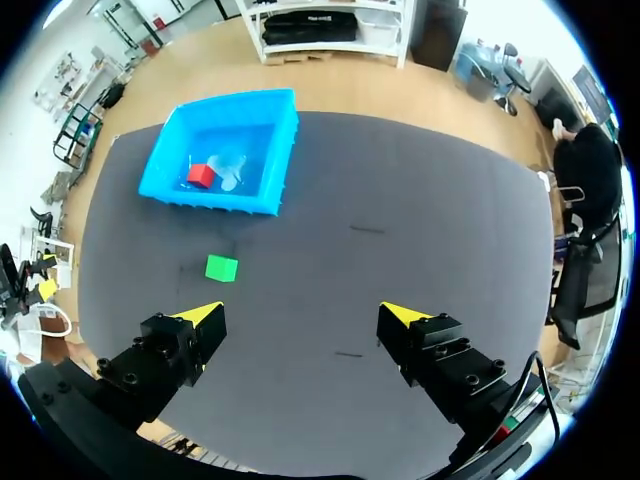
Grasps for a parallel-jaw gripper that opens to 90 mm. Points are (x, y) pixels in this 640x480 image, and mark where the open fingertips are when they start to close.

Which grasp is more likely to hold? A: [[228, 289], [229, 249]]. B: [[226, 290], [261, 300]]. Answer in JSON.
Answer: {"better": "A", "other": "misses"}

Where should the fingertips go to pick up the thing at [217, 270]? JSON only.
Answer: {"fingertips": [[217, 284], [231, 250]]}

